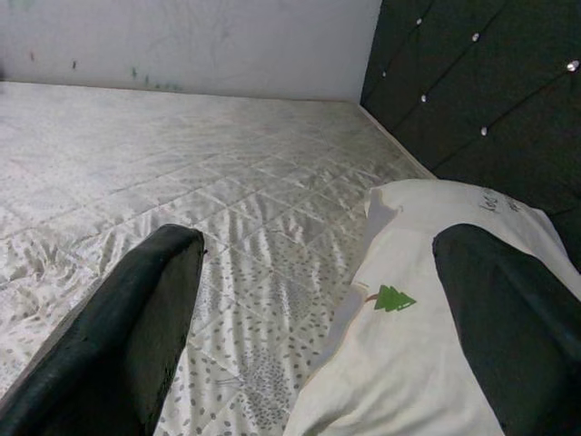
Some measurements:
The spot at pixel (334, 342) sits 40.3 cm from the camera.
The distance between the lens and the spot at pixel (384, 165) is 100.1 cm.
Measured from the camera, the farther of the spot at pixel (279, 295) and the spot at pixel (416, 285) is the spot at pixel (279, 295).
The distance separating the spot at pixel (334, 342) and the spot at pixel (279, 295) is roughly 18.3 cm.
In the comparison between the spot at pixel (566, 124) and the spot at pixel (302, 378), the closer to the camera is the spot at pixel (302, 378).
